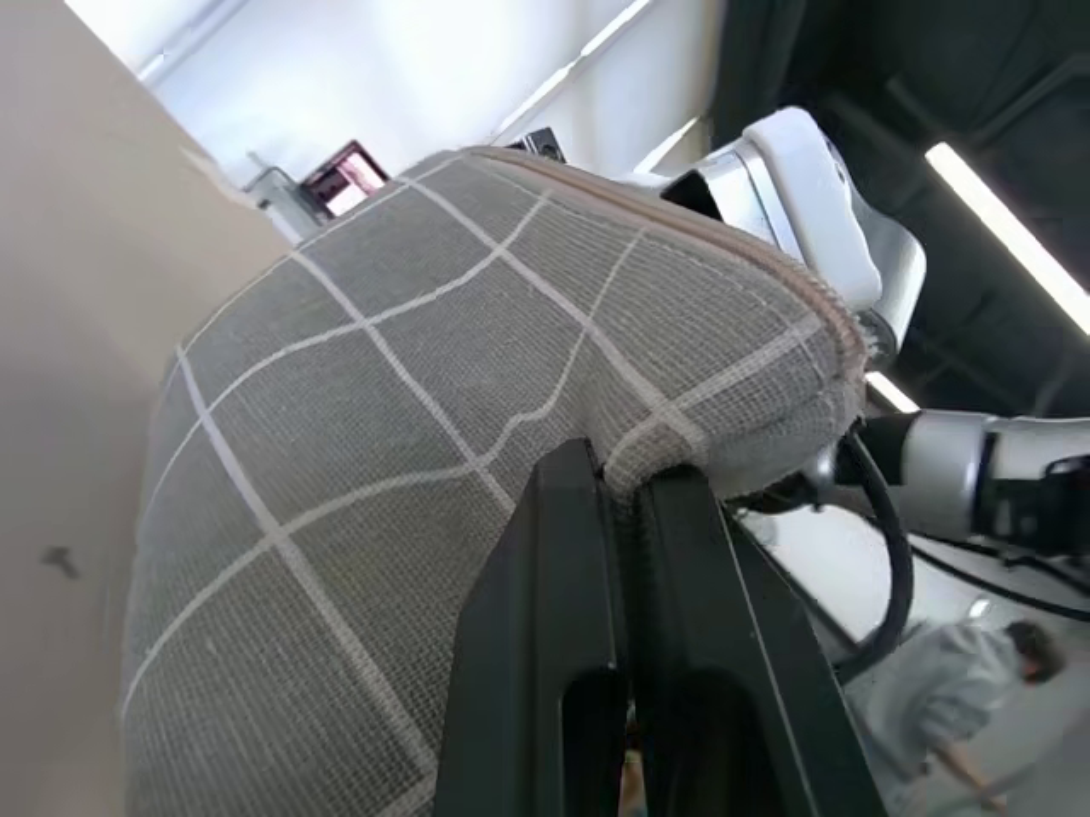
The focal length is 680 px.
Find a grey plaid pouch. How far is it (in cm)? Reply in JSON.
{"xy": [513, 305], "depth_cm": 13.2}
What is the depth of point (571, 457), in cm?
8.3
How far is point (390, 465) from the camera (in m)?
0.115
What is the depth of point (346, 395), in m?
0.131
